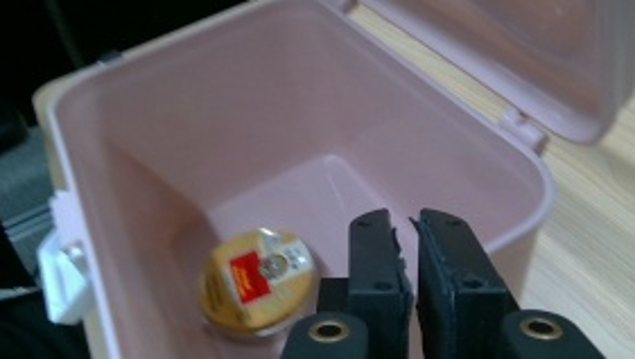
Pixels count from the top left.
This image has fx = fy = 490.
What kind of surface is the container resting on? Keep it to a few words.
A light wooden surface.
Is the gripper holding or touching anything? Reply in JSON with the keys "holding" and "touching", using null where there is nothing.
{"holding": null, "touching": null}
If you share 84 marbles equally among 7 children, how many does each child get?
Each child gets 12 marbles.
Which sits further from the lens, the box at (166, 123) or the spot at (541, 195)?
Farther: the box at (166, 123)
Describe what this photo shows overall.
A black two-fingered gripper is positioned over an open pale pink plastic box with a hinged lid and a light-coloured latch. Inside the box is a round, yellowish-gold item with a red and white label. Light wood is visible around the box, and the area to the left is dark.
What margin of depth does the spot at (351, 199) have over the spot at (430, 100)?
Depth difference is 0.116 m.
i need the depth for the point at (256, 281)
It's about 0.286 m away.
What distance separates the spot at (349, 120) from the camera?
Around 0.334 m.
